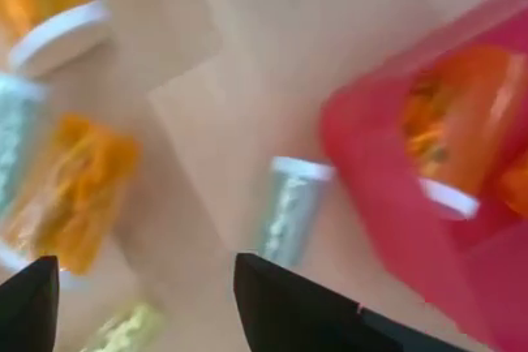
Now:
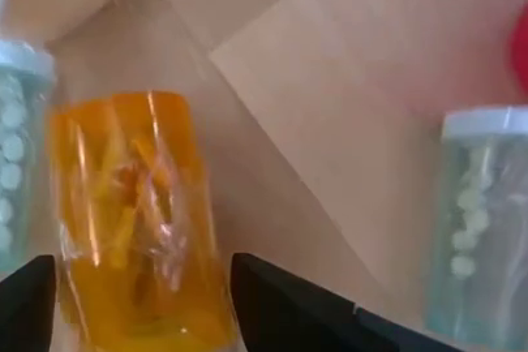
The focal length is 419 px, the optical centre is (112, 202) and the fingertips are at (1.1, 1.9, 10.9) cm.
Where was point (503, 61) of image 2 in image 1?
[315, 131]
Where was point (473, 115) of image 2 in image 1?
[288, 160]
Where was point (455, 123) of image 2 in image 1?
[278, 161]
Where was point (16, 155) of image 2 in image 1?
[12, 144]
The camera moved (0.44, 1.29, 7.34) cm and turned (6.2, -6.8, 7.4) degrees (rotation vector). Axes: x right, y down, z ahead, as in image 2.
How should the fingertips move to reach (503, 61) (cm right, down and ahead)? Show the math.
Match in image 1: (315, 131)
Lens distortion: small
Corrected for the turn = (315, 131) rotated by (-6.2, 6.8, -7.4) degrees = (368, 144)
Shift in x = 368 − 503 = -135 px
Pixels from centre = 368 − 112 = 256 px
Depth = (focal length × move right − pixels from centre × move ahead) / shift = (419 × 0.44 − 256 × 7.34) / (-135) = (184.36 − 1879.04) / (-135) = -1694.68 / (-135) = 12.6 cm
Right of the camera ≈ 11.9 cm
Down from the camera ≈ -4.3 cm
From the fingertips = (right, down, depth) − fingertips = (11.9, -4.3, 12.6) − (1.1, 1.9, 10.9) = (10.8, -6.2, 1.7) cm
If I closed now, would that point be between the fingertips? no
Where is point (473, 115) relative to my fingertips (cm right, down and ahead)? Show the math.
Match in image 1: (288, 160)
Lens distortion: small
Corrected for the turn = (288, 160) rotated by (-6.2, 6.8, -7.4) degrees = (344, 178)
Shift in x = 344 − 473 = -129 px
Pixels from centre = 344 − 112 = 232 px
Depth = (focal length × move right − pixels from centre × move ahead) / shift = (419 × 0.44 − 232 × 7.34) / (-129) = (184.36 − 1702.88) / (-129) = -1518.52 / (-129) = 11.8 cm
Right of the camera = (x − centre x) × depth / focal length = (473 − 112) × 11.8 / 419 = 10.2 cm
Down from the camera = (y − centre y) × depth / focal length = (115 − 202) × 11.8 / 419 = -2.5 cm
From the fingertips = (right, down, depth) − fingertips = (10.2, -2.5, 11.8) − (1.1, 1.9, 10.9) = (9.1, -4.4, 0.9) cm
If I closed now, would that point be between the fingertips? no
